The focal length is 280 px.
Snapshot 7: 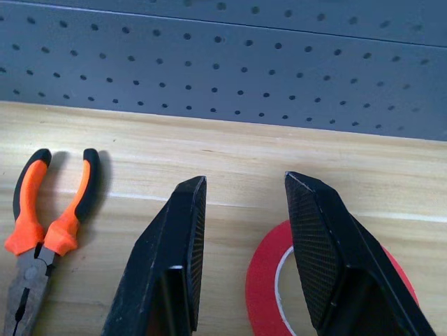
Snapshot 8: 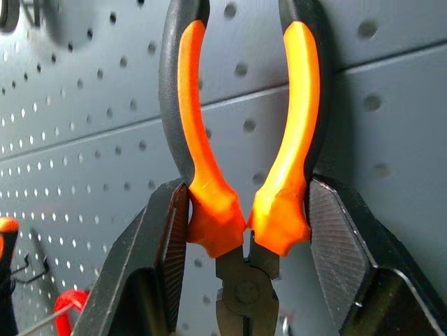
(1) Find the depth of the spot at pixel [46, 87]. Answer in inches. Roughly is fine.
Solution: 8
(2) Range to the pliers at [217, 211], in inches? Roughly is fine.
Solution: 3
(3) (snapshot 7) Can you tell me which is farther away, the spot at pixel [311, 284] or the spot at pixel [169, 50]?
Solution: spot at pixel [169, 50]
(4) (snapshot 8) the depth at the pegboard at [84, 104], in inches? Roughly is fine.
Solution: 8
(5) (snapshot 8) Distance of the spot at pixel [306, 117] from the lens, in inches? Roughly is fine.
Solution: 3
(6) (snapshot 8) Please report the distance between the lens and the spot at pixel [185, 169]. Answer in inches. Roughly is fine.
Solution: 3
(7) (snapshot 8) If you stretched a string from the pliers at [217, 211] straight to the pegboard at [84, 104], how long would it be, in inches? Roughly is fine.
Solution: 6
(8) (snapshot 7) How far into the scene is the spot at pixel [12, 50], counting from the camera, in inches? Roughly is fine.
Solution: 9
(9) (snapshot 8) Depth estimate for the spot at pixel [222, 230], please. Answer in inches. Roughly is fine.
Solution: 3
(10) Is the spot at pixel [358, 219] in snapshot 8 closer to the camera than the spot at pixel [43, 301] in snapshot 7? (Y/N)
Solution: Y
